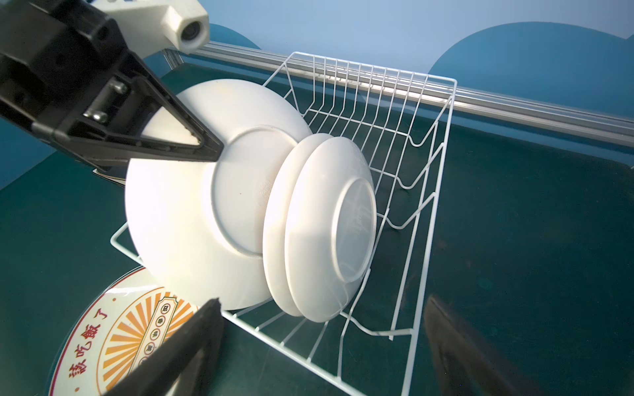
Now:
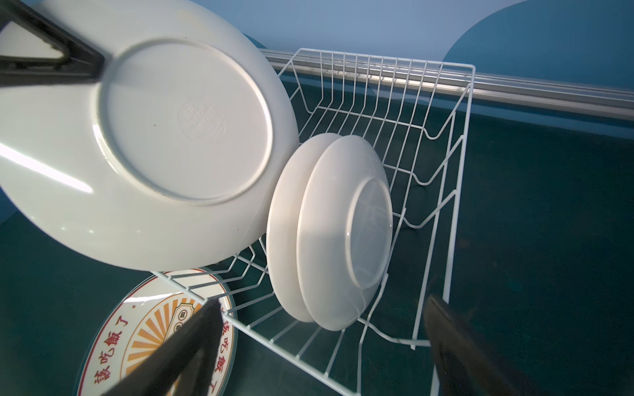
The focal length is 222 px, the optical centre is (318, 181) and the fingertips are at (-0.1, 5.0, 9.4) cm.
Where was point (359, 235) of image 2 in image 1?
[345, 232]
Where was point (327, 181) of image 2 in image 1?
[316, 179]
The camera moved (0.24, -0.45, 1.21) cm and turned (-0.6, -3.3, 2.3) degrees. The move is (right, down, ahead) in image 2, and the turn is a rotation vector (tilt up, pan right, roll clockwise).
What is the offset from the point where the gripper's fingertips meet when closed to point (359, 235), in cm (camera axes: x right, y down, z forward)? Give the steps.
Same point in image 1: (345, 232)
Lens distortion: small
Without the rotation = (345, 232) rotated by (0.6, 3.3, -2.3) degrees = (360, 229)
Parallax in y = 229 - 235 = -6 px, too small to triangulate
Depth ~ 21.6 cm
Right of the camera ~ 4.0 cm
Down from the camera ~ 5.0 cm
From the fingertips = (right, down, depth) - fingertips = (4.0, 5.0, 21.6) - (-0.1, 5.0, 9.4) = (4.1, 0.0, 12.2) cm
Would the fingertips close on that exact spot? no
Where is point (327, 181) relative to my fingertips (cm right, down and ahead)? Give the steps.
Same point in image 1: (316, 179)
Lens distortion: small
Without the rotation = (316, 179) rotated by (0.6, 3.3, -2.3) degrees = (329, 176)
Parallax in y = 176 - 181 = -5 px, too small to triangulate
Depth ~ 19.8 cm
Right of the camera = (x - centre x) * depth / focal length = (327 - 318) * 19.8 / 222 = 0.8 cm
Down from the camera = (y - centre y) * depth / focal length = (181 - 181) * 19.8 / 222 = 0.0 cm
From the fingertips = (right, down, depth) - fingertips = (0.8, 0.0, 19.8) - (-0.1, 5.0, 9.4) = (0.9, -5.0, 10.4) cm
Would the fingertips close on that exact spot? no
